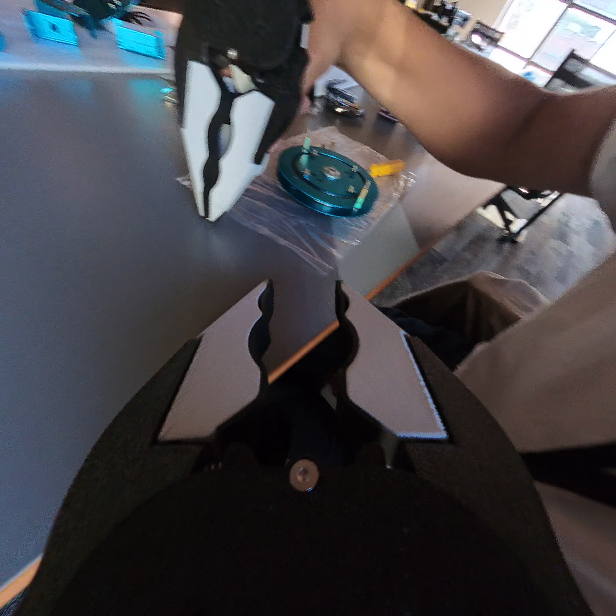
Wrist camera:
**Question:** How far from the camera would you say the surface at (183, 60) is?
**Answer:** ~0.176 m

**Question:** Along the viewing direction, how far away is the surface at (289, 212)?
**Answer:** ~0.273 m

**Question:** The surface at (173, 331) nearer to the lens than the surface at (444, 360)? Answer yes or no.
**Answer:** yes

